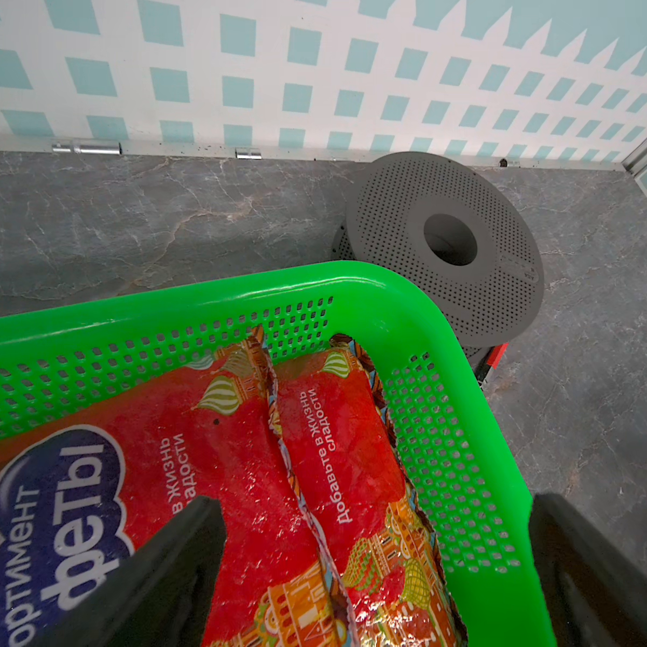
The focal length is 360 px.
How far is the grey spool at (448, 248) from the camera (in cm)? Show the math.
Actual span ≈ 19.4 cm
Opposite edges: (357, 177), (535, 315)
Apparent span = √((535 − 357)² + (315 − 177)²) = 225 px
Distance from the camera = focal length × actual span / apparent span = 360 × 19.4 / 225 = 31.0 cm
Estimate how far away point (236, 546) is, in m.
0.176
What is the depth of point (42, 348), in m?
0.173
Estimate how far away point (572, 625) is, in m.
0.075
